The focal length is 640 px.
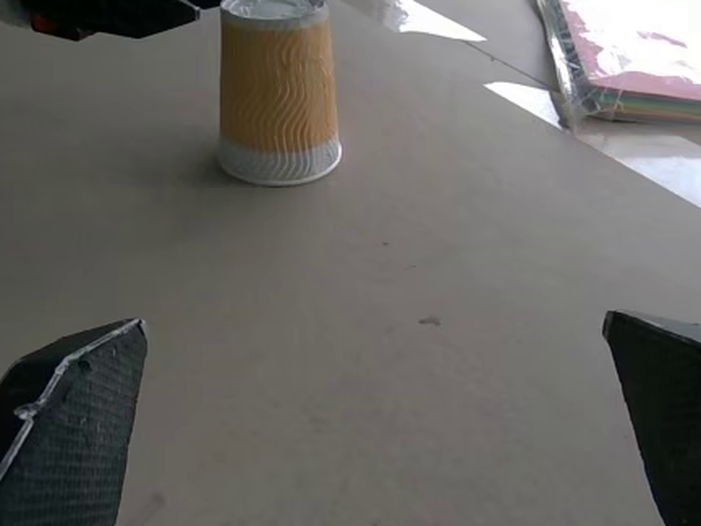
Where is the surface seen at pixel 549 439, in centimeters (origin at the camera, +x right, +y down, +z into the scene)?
(6.9, 6.2, 22.3)

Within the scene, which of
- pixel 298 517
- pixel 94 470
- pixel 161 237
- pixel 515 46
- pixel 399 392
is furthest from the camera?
pixel 515 46

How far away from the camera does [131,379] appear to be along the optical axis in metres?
0.09

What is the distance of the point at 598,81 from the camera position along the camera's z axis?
1.312ft

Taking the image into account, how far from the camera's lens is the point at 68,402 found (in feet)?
0.24

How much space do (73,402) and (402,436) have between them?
165mm

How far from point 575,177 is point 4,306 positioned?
11.61 inches

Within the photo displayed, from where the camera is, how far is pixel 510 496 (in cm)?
20.6

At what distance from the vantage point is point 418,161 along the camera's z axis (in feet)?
1.19

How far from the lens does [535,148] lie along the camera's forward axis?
1.240 ft

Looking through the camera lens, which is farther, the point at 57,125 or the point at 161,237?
the point at 57,125

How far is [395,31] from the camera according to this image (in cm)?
50.5

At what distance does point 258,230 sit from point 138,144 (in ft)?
0.36

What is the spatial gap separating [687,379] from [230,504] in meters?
0.16

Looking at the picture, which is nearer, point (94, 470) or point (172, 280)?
point (94, 470)

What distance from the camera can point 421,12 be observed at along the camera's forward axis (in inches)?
21.23

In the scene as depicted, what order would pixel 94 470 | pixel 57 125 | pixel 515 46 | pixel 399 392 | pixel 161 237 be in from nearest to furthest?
pixel 94 470, pixel 399 392, pixel 161 237, pixel 57 125, pixel 515 46

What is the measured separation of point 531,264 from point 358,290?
0.08 metres

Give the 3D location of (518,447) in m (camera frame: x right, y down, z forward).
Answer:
(0.058, 0.064, 0.220)

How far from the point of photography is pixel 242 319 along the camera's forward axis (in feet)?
0.87

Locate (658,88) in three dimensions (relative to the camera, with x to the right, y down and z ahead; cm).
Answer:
(18.7, -10.7, 39.3)

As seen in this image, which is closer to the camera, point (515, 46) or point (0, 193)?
point (0, 193)

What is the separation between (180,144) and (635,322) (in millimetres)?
316
